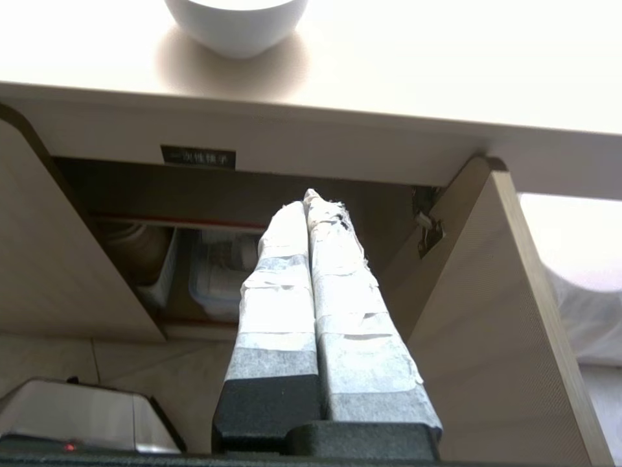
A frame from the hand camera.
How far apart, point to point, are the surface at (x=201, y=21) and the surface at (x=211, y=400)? Straight line: 109.7 cm.
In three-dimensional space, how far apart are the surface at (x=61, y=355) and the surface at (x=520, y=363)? I'd say 119.2 cm.
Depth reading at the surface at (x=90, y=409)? Roughly 82.9 cm from the viewpoint.
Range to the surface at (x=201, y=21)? About 26.5 cm.
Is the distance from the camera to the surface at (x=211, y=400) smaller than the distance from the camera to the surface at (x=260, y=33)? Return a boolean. False
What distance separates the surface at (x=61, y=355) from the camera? It's roughly 111.3 cm from the lens.
